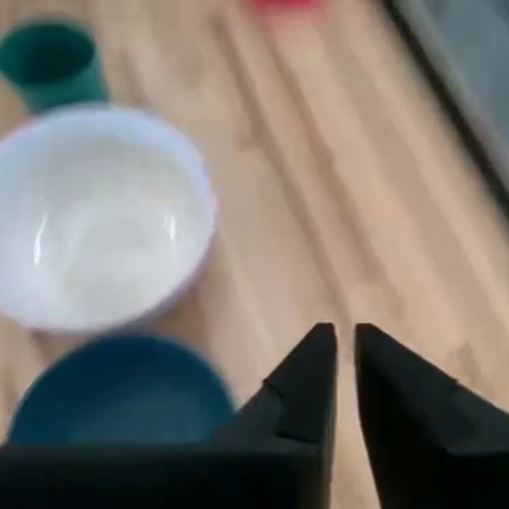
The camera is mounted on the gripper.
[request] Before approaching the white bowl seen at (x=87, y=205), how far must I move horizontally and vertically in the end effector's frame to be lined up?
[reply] In gripper coordinates, pointing the fingers straight at the white bowl seen at (x=87, y=205) calls for a shift of 19.8 cm to the left and 4.1 cm down.
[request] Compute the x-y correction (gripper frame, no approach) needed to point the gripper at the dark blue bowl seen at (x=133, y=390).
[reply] The sideways and vertical offset from the gripper's axis to the dark blue bowl seen at (x=133, y=390) is 13.9 cm to the left and 16.0 cm down.
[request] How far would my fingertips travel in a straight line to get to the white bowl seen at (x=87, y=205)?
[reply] Estimated at 36.9 cm.
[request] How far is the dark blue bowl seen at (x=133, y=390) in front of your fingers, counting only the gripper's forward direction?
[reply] The dark blue bowl seen at (x=133, y=390) is 20.7 cm ahead.
